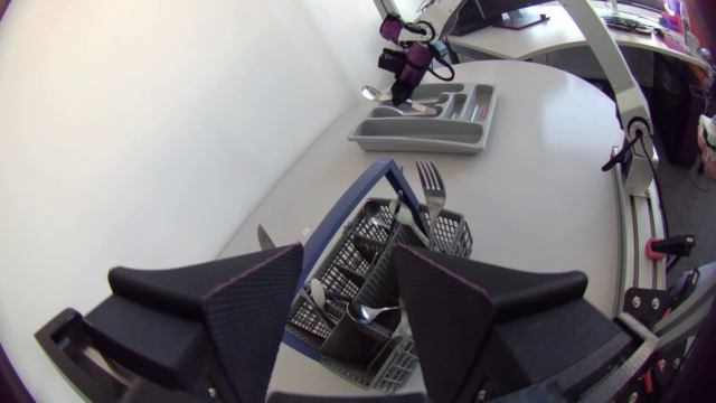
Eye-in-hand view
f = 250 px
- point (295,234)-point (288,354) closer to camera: point (288,354)
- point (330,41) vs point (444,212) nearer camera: point (444,212)
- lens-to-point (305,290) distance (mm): 294
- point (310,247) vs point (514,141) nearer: point (310,247)
